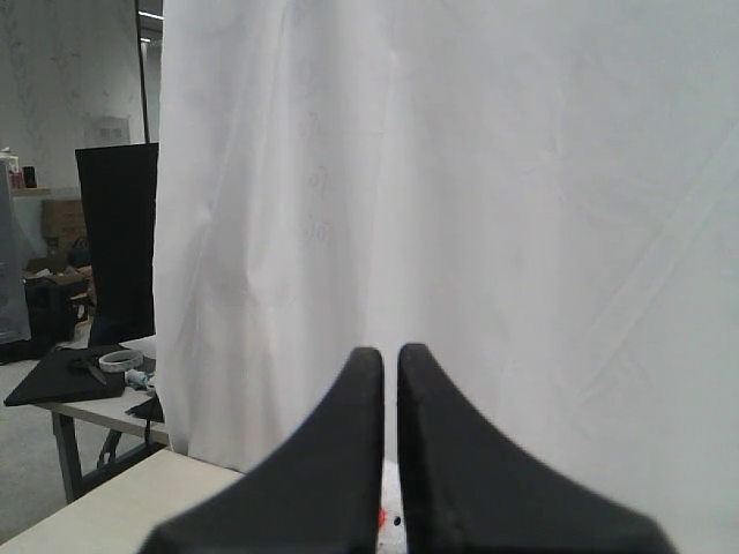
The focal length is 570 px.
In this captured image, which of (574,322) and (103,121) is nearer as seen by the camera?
(574,322)

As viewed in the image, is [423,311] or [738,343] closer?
[738,343]

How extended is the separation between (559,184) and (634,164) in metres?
0.076

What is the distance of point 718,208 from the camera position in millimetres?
564

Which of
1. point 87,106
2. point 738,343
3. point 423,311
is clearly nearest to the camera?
point 738,343

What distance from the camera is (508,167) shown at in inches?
25.56

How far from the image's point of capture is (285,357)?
0.823 meters

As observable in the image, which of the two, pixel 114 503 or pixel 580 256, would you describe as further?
pixel 114 503

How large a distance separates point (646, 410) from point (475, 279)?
23.5cm

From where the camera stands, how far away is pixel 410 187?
708 mm

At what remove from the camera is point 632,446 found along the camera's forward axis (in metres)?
0.653

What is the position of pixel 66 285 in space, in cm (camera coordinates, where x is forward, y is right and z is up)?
(372.2, -195.7, -20.4)

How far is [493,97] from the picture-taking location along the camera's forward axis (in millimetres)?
641

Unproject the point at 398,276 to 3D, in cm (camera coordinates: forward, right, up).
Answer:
(74.2, 4.0, -2.9)

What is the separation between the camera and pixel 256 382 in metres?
0.852

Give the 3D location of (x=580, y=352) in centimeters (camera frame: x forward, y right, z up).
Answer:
(65.7, 24.3, -11.3)

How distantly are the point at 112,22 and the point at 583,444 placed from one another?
471.8cm

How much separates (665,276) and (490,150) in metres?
0.229

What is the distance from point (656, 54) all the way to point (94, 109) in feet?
14.883

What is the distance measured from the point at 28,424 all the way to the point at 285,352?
2.370 meters

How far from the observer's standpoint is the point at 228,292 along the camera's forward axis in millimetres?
840

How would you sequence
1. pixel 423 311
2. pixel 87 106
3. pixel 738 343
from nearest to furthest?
pixel 738 343
pixel 423 311
pixel 87 106

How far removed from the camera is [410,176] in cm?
70.5
